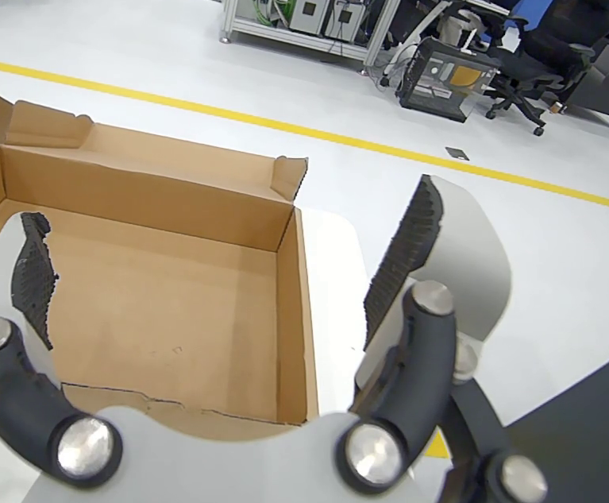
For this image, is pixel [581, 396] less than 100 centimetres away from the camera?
yes
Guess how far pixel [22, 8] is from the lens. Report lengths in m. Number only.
2.03
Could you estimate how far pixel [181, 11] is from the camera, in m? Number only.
2.63
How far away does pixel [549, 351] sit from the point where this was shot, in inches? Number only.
59
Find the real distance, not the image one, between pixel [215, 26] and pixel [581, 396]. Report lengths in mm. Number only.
2888
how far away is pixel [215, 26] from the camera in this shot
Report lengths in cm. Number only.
258
